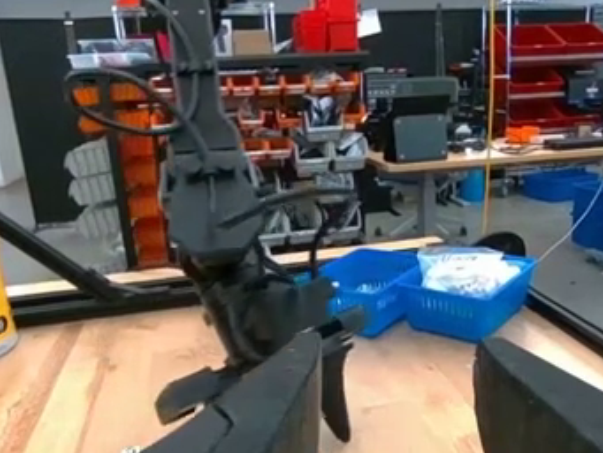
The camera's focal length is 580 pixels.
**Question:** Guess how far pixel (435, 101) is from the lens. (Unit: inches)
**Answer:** 98.2 in.

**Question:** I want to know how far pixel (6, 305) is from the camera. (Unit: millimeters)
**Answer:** 676 mm.

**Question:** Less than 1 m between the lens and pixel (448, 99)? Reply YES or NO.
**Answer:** NO.

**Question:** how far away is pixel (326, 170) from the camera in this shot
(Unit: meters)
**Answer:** 2.356 m.

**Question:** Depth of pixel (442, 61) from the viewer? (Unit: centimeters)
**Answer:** 504.6 cm.

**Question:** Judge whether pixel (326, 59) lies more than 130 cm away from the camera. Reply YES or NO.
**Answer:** YES.

